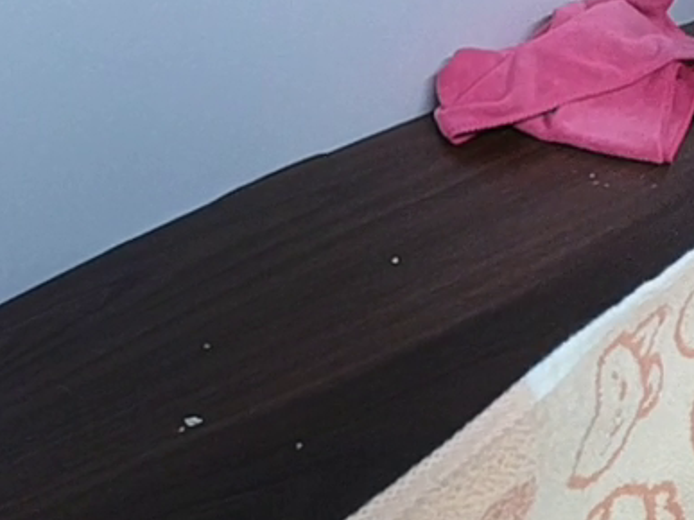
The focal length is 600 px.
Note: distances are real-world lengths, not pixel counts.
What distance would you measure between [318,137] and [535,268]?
19.3 centimetres

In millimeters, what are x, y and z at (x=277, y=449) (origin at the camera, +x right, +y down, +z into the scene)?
(-29, 81, 249)

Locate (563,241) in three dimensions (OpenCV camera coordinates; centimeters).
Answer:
(12.0, -1.1, 31.9)

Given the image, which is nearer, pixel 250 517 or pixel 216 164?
pixel 250 517

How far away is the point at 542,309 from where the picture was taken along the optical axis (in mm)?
285

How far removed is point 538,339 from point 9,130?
12.73 inches

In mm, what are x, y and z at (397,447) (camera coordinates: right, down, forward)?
(21, 77, 240)

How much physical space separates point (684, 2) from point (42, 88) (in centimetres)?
59.4

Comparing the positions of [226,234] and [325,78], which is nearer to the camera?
[226,234]

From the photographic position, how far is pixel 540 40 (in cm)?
40.5

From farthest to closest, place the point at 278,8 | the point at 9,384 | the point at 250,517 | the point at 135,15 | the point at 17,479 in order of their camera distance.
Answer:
the point at 278,8 → the point at 135,15 → the point at 9,384 → the point at 17,479 → the point at 250,517

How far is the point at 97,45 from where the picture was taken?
0.328 metres

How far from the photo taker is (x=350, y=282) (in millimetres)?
323

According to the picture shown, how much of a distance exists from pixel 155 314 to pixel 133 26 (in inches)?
6.91

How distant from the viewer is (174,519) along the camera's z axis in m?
0.228

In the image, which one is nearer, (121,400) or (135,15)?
(121,400)

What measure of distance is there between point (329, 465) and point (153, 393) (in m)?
0.102

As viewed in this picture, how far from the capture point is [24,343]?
0.334 metres

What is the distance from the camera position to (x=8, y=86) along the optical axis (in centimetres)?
31.2

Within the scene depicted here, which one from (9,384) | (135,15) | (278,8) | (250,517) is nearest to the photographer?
(250,517)

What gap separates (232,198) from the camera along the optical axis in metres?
0.413

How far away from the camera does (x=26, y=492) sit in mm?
247

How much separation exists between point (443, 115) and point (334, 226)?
124mm
